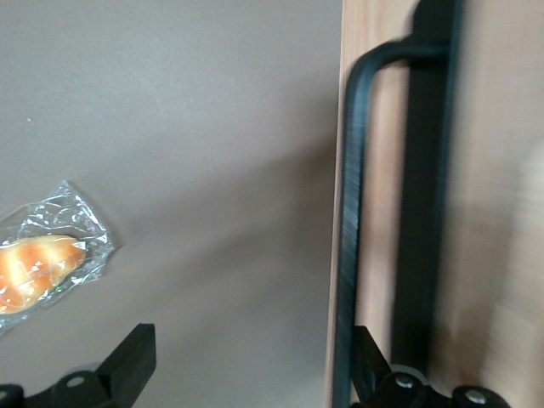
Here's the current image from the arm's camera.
The roll at x=38, y=272 lies ahead of the gripper tips, along the gripper axis, by 127 millimeters.
Going by the hand-eye camera, the hand must shift toward the handle bar at x=349, y=213 up.
Seen from the wrist camera, the roll at x=38, y=272 is offset from the fingertips by 197 millimeters to the left.
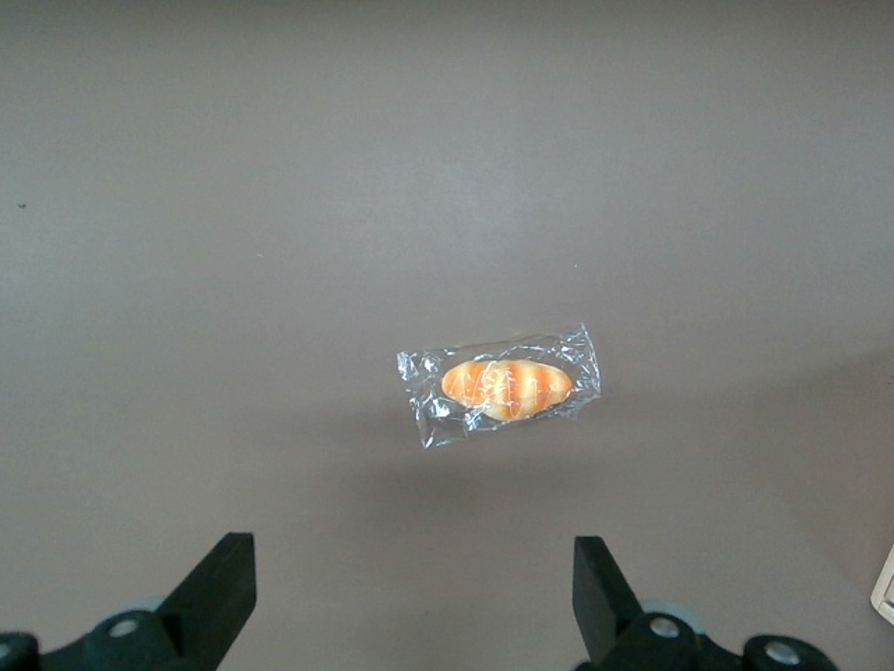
The wrapped bread roll at x=504, y=389 lies ahead of the gripper tips, along the gripper axis, by 382 millimeters.
Seen from the wrist camera, the wrapped bread roll at x=504, y=389 is offset from the fingertips by 69 millimeters to the right.
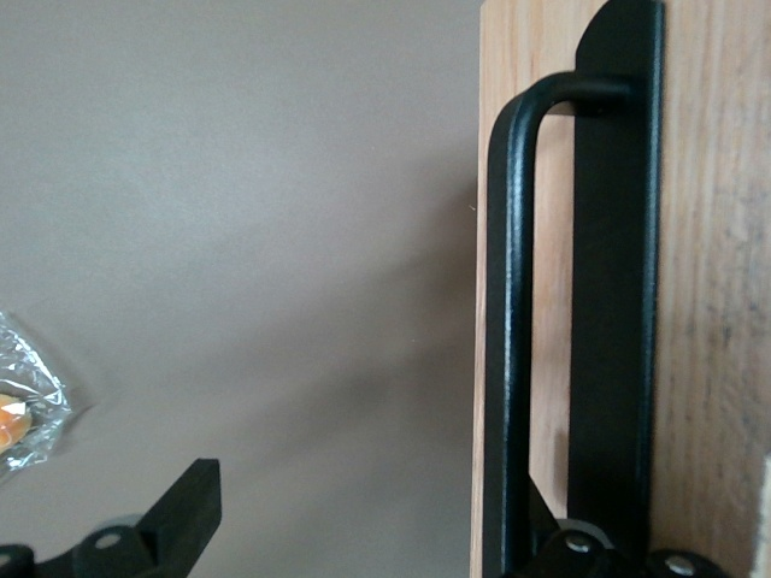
The wrapped pastry at x=13, y=416 lies ahead of the gripper tips, along the gripper axis, by 124 millimeters.
Seen from the wrist camera, the wrapped pastry at x=13, y=416 is offset from the fingertips by 223 millimeters to the left.
